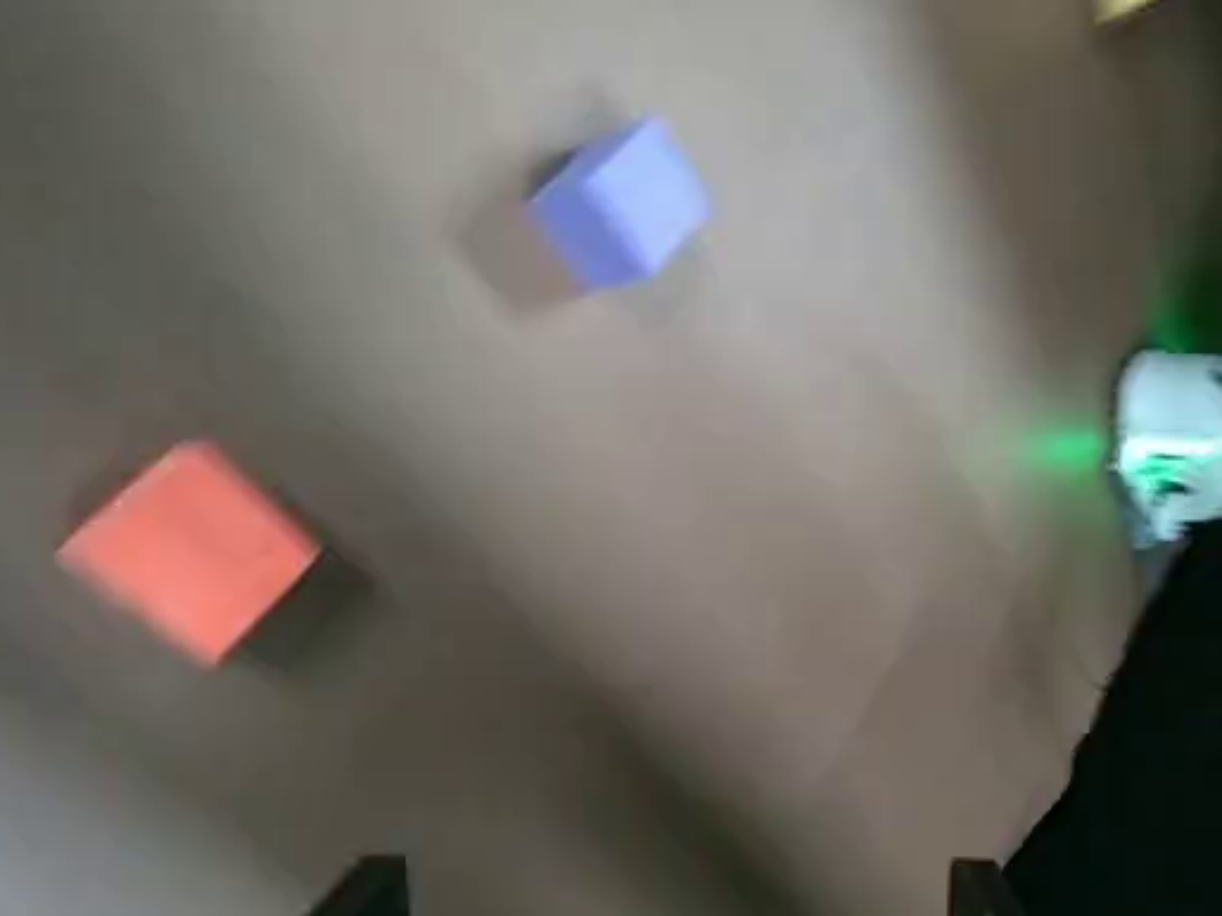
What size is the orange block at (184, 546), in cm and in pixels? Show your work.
Physical size ≈ 6.9 cm
Edges: (122, 491), (263, 618)
Size in the image = √((263 - 122)² + (618 - 491)²) = 190 px
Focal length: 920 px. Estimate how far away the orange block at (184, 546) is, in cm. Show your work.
Depth = focal length × physical size / size in the image = 920 × 6.9 / 190 = 33.4 cm
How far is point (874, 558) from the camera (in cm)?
73.5
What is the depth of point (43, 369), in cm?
36.6
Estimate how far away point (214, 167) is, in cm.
40.1
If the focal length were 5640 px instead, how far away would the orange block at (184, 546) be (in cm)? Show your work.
Depth = focal length × physical size / size in the image = 5640 × 6.9 / 190 = 204.8 cm
